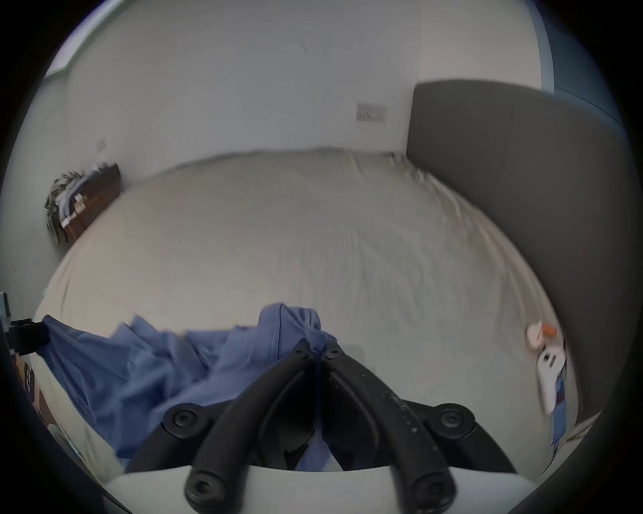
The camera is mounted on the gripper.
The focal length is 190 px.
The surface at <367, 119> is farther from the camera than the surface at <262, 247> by 540 millimeters.
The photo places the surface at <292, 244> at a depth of 391 millimeters.
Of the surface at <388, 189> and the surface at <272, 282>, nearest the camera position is the surface at <272, 282>.
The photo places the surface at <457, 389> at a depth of 179 millimeters.
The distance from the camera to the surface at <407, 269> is 343 millimeters.
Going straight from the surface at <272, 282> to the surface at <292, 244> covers 106 millimeters.
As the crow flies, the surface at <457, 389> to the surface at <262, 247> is 428 millimeters.
